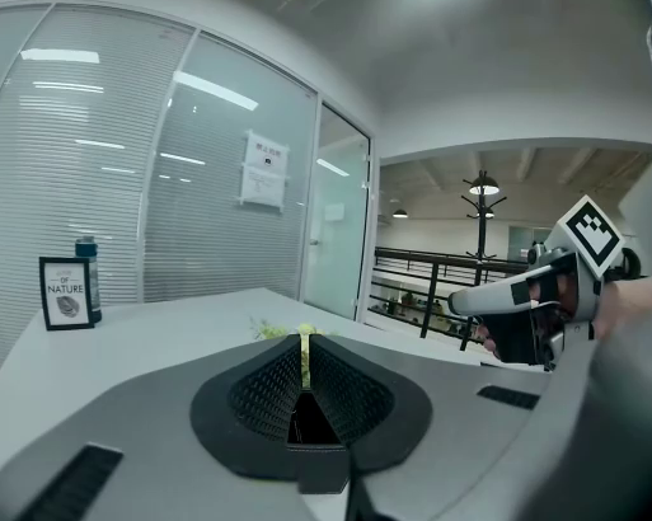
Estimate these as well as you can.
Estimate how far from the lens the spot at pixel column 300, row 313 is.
about 76.5 cm

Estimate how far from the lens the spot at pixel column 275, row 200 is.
about 125.5 cm

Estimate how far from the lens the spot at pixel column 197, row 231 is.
about 92.3 cm

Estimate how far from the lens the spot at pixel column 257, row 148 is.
about 108.5 cm

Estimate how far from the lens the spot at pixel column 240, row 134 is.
about 98.8 cm

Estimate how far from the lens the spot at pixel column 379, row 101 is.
about 211.4 cm

